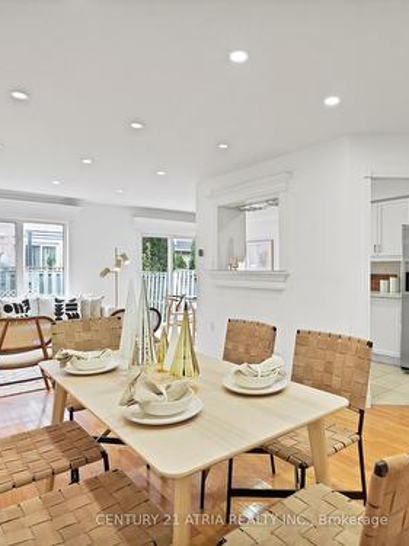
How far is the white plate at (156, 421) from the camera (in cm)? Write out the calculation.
Endpoints: (125, 418), (203, 407)
True size ≈ 26.3 cm
Apparent size = √((203 - 125)² + (418 - 407)²) = 79 px
Focal length ≈ 370 px
Distance from the camera = focal length × true size / apparent size = 370 × 26.3 / 79 = 123.2 cm
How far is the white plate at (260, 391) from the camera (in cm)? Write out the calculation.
Endpoints: (222, 385), (287, 385)
True size ≈ 26.6 cm
Apparent size = 287 - 222 = 65 px
Distance from the camera = focal length × true size / apparent size = 370 × 26.6 / 65 = 151.4 cm
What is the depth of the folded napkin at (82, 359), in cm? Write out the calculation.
Endpoints: (57, 360), (117, 359)
True size ≈ 29.3 cm
Apparent size = √((117 - 57)² + (360 - 359)²) = 60 px
Distance from the camera = focal length × true size / apparent size = 370 × 29.3 / 60 = 180.7 cm
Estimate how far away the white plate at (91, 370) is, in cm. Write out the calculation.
Endpoints: (62, 370), (118, 366)
True size ≈ 26.5 cm
Apparent size = √((118 - 62)² + (370 - 366)²) = 56 px
Distance from the camera = focal length × true size / apparent size = 370 × 26.5 / 56 = 175.1 cm
